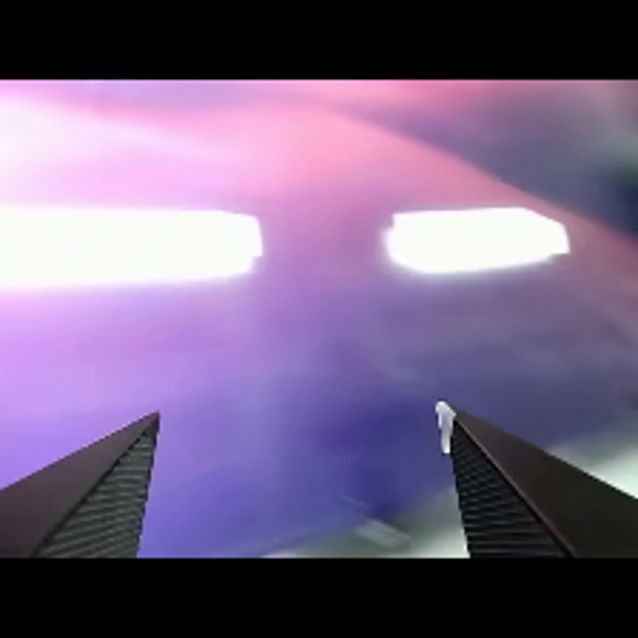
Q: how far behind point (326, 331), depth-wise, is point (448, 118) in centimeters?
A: 12
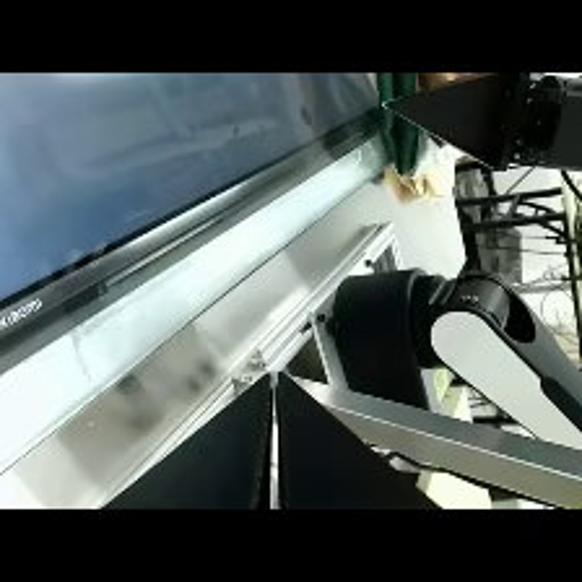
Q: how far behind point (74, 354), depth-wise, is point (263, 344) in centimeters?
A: 15
